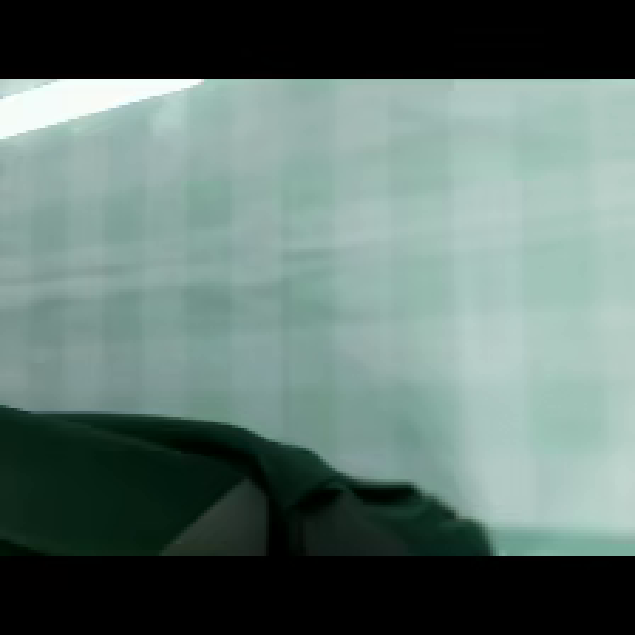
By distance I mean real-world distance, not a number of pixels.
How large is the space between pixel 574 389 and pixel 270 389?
0.190m

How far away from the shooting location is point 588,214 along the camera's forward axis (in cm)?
37.1

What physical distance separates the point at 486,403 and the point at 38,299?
37.9 cm

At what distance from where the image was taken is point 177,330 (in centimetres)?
48.9

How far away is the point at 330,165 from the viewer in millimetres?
448

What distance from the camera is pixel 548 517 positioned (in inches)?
14.06

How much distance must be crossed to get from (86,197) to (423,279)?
0.980ft

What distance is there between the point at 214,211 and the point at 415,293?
0.552 feet

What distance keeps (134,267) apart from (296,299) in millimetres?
145

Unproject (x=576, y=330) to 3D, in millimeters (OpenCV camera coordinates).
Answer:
(169, -13, 365)

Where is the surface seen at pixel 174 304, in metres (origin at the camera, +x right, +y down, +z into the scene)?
(-0.077, -0.036, 0.492)

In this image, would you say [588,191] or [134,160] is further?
[134,160]

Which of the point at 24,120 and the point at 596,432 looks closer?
the point at 596,432

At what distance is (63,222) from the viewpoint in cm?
55.3

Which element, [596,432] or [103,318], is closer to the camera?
[596,432]

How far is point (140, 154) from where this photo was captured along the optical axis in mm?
524

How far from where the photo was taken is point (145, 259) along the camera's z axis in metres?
0.508

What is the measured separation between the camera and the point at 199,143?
0.498 meters

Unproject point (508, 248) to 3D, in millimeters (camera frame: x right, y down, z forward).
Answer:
(139, -63, 388)

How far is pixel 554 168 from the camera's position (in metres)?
0.382

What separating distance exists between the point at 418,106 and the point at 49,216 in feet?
1.054
